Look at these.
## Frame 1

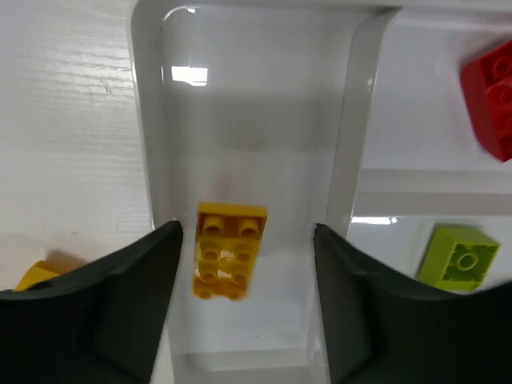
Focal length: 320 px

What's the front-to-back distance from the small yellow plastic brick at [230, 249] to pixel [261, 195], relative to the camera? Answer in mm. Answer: ~46 mm
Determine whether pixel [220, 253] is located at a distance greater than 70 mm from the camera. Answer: yes
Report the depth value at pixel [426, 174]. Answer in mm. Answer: ~199 mm
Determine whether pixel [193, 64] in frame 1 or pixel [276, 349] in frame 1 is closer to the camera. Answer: pixel [193, 64] in frame 1
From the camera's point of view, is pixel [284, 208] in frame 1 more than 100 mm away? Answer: yes
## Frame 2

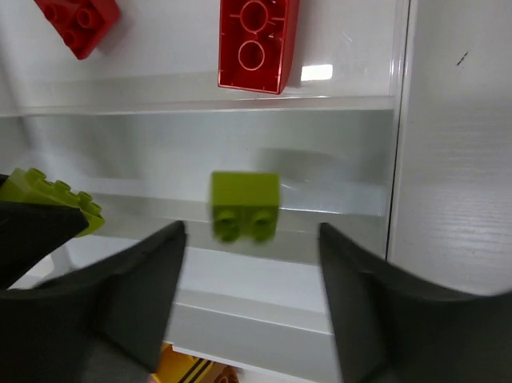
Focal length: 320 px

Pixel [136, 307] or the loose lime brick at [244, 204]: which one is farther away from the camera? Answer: the loose lime brick at [244, 204]
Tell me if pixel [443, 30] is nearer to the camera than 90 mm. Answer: no
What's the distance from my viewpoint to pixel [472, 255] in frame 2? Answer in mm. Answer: ~170 mm
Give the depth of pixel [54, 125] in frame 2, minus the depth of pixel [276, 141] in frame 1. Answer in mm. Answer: 40 mm
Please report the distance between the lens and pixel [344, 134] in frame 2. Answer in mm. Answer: ~165 mm
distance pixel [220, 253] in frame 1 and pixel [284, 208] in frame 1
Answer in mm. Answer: ~64 mm
